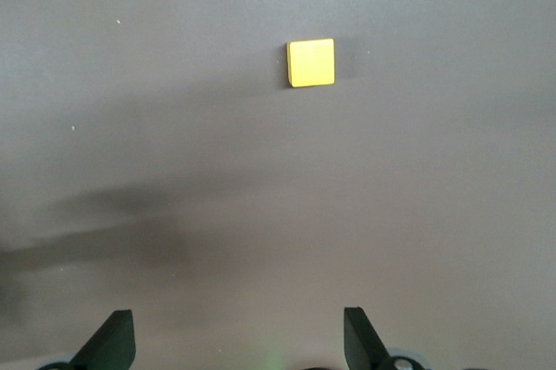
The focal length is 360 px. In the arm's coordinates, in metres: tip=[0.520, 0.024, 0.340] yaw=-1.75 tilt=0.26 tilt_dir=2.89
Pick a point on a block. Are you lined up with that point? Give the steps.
Block: pixel (310, 57)
Spot straight below the gripper: (256, 134)
Error right in the picture ≈ 0.066 m
Error up in the picture ≈ 0.098 m
Picture right, in the arm's axes = (cos(yaw), sin(yaw)) = (cos(-1.75), sin(-1.75)) = (-0.178, -0.984)
Picture up, in the arm's axes = (-sin(yaw), cos(yaw)) = (0.984, -0.178)
Move = error right × picture right + error up × picture up = 0.066 × (-0.178, -0.984) + 0.098 × (0.984, -0.178) = (0.085, -0.082) m
Goal = tip + move = (0.520, 0.024) + (0.085, -0.082) = (0.605, -0.058) m
Length of the move = √(0.085² + (-0.082)²) = 0.118 m
Lined up (within 0.02 m)? 0.118 ≥ 0.02, so no
